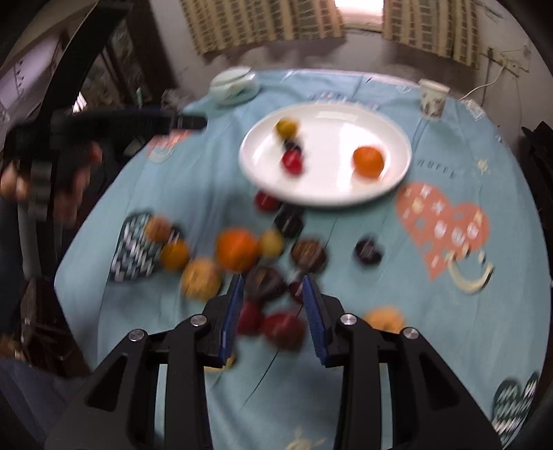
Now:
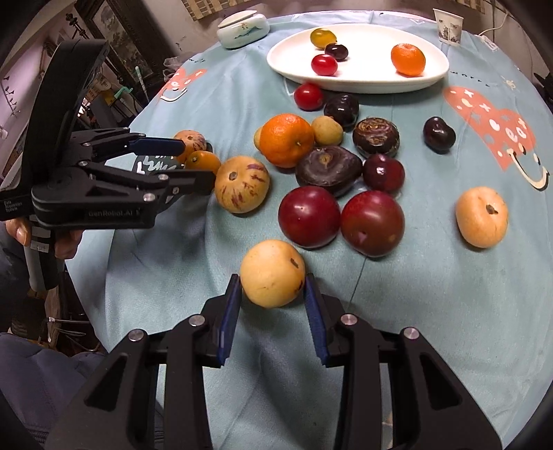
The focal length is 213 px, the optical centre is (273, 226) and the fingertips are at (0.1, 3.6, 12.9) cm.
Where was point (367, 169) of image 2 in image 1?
[291, 288]
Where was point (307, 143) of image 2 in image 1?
[251, 258]
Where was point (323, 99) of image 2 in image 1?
[278, 204]
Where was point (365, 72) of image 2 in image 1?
[319, 181]
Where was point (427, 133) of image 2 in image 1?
[356, 252]
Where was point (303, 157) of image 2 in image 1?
[247, 270]
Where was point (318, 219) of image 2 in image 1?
[245, 324]
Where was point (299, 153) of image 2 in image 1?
[243, 266]
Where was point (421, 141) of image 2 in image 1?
[350, 257]
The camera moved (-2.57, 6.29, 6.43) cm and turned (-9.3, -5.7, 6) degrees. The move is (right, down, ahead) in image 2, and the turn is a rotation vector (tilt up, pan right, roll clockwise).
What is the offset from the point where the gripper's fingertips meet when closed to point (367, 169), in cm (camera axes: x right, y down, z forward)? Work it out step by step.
Match in image 1: (291, 288)
Lens distortion: too large to triangulate
Depth ≈ 13.3 cm
Right of the camera ≈ 6.5 cm
Down from the camera ≈ -3.9 cm
From the fingertips = (right, down, depth) - fingertips = (6.5, -3.9, 13.3) - (0.1, 3.6, 12.9) = (6.4, -7.5, 0.4) cm
Would closing now pinch that exact spot? no
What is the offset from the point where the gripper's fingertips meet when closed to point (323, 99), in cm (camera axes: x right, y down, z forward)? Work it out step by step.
Match in image 1: (278, 204)
Lens distortion: too large to triangulate
Depth ≈ 18.9 cm
Right of the camera ≈ 5.2 cm
Down from the camera ≈ -13.2 cm
From the fingertips = (right, down, depth) - fingertips = (5.2, -13.2, 18.9) - (0.1, 3.6, 12.9) = (5.1, -16.8, 6.0) cm
Would closing now pinch that exact spot? no
